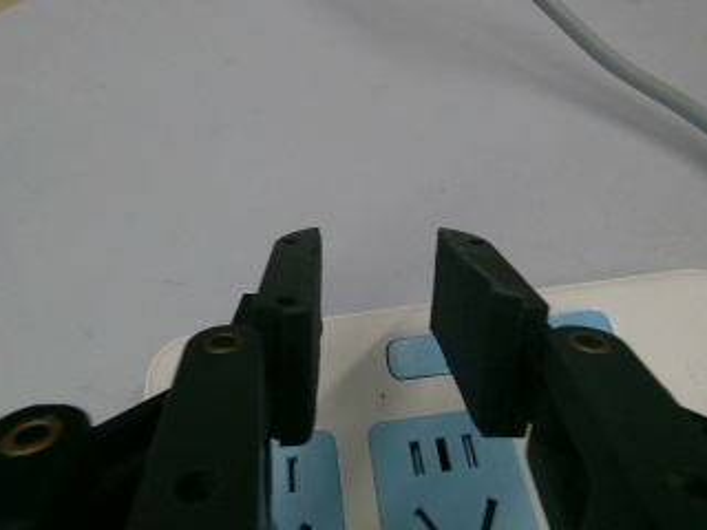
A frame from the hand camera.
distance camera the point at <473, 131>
8.3 inches
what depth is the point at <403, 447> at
4.6 inches
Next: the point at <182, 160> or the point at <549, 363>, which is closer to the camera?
the point at <549, 363>
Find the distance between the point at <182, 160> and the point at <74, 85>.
3.5 inches
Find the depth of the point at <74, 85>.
9.6 inches
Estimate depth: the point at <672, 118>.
8.3 inches
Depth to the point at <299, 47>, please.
9.8 inches
